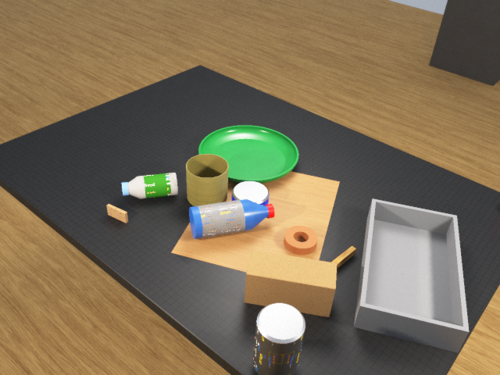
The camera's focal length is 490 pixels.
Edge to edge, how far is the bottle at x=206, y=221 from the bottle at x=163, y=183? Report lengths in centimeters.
9 cm.
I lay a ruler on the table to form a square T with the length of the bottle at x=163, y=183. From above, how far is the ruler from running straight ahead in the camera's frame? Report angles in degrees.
14°.
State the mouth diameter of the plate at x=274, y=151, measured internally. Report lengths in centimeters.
25 cm.
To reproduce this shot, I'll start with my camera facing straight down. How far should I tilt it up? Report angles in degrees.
53°.
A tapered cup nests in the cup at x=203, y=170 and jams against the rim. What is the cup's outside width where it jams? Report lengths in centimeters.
9 cm.
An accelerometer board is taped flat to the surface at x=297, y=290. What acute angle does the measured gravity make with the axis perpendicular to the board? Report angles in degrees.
90°.
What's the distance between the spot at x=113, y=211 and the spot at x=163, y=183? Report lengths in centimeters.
13 cm.
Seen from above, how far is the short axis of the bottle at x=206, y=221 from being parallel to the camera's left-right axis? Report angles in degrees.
71°.
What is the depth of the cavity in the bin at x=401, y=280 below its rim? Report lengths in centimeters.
5 cm.
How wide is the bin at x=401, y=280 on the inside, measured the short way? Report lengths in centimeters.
16 cm.
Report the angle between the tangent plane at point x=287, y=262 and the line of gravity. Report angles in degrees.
90°.
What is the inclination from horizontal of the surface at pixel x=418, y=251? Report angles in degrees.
0°.
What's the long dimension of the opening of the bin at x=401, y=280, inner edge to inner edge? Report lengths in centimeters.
29 cm.
